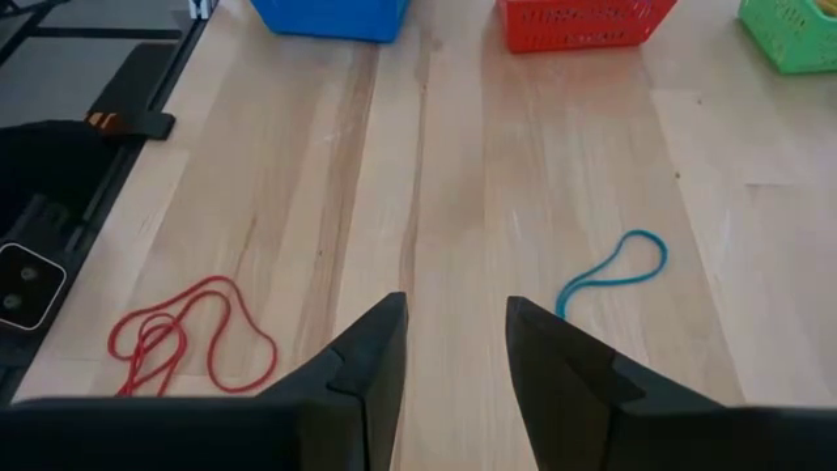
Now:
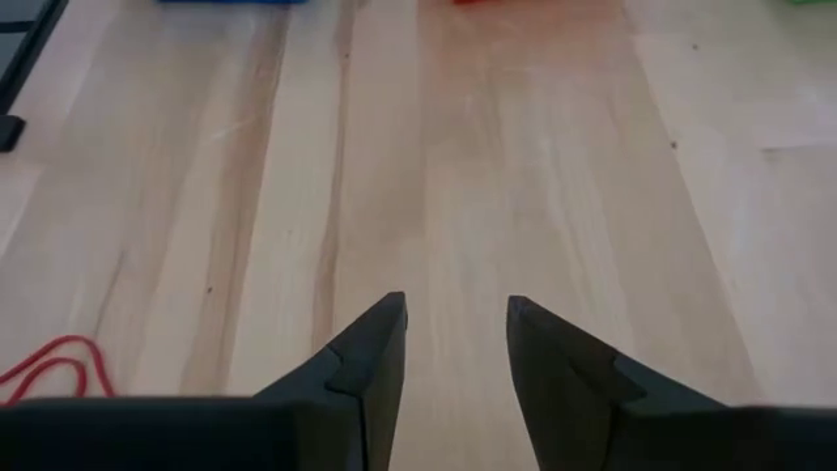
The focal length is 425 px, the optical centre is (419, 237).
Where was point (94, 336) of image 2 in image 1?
[235, 279]
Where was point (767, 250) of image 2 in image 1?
[742, 257]
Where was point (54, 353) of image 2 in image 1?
[206, 287]
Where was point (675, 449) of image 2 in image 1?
on the gripper
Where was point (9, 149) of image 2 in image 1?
[165, 138]
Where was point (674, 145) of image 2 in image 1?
[677, 176]
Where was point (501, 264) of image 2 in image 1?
[540, 252]
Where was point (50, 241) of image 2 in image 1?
[198, 208]
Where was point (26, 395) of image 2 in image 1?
[185, 318]
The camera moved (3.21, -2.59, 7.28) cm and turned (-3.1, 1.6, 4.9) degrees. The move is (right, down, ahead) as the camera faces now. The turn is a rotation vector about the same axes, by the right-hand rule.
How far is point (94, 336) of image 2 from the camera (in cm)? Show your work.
In image 1: (235, 279)
Lens distortion: small
Without the rotation = (235, 279) rotated by (3.1, -1.6, -4.9) degrees = (225, 272)
Shift in x = 225 - 94 = 131 px
Pixels from centre = 225 - 419 = -194 px
Depth = (focal length * move right - pixels from centre * move ahead) / shift = (425 * 3.21 - (-194) * 7.28) / 131 = (1364.25 - (-1412.32)) / 131 = 2776.57 / 131 = 21.2 cm
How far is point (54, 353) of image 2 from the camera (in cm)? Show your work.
In image 1: (206, 287)
Lens distortion: small
Without the rotation = (206, 287) rotated by (3.1, -1.6, -4.9) degrees = (196, 283)
Shift in x = 196 - 54 = 142 px
Pixels from centre = 196 - 419 = -223 px
Depth = (focal length * move right - pixels from centre * move ahead) / shift = (425 * 3.21 - (-223) * 7.28) / 142 = (1364.25 - (-1623.44)) / 142 = 2987.69 / 142 = 21.0 cm
